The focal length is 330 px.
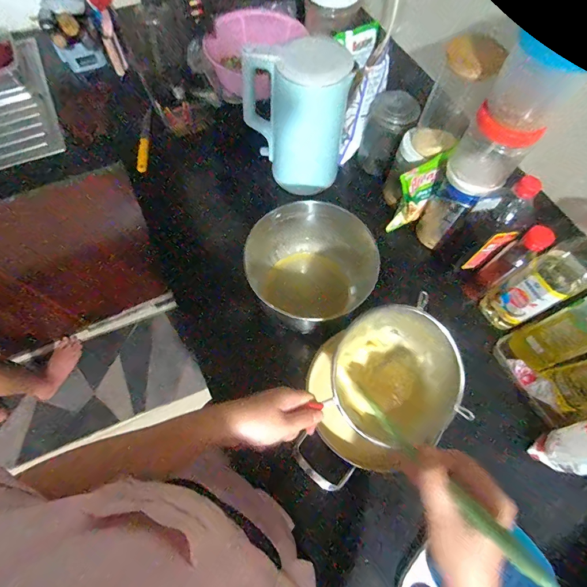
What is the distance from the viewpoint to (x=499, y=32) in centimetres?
44.1

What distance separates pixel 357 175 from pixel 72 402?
1.41m

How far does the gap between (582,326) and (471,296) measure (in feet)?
0.55

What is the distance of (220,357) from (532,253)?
0.60 m

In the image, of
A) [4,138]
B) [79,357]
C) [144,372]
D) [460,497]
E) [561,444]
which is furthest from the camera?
[144,372]

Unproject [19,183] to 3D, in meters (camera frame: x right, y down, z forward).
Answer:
(-0.660, -0.265, 0.806)

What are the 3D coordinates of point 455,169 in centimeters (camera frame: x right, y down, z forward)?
(27.0, -20.6, 55.6)

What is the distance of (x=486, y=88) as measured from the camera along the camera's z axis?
48.3cm

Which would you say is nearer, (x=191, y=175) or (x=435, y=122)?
(x=435, y=122)

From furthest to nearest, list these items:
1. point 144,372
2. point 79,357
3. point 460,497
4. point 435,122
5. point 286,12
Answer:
point 144,372, point 79,357, point 286,12, point 435,122, point 460,497

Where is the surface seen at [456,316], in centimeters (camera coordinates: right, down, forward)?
(32.1, 4.6, 65.5)

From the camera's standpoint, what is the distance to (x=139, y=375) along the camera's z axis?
151.8 cm

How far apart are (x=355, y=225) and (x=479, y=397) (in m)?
0.40

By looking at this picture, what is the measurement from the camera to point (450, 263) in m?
0.67

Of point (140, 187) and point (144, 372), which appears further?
point (144, 372)

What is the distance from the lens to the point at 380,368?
1.598 ft

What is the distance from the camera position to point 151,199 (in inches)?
33.62

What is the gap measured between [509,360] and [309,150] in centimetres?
56.0

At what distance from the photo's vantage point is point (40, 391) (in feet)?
4.25

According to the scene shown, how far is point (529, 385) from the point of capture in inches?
22.44

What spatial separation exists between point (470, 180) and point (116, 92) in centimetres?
90.0

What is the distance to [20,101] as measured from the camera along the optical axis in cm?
89.5

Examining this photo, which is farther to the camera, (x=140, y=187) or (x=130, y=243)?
(x=130, y=243)
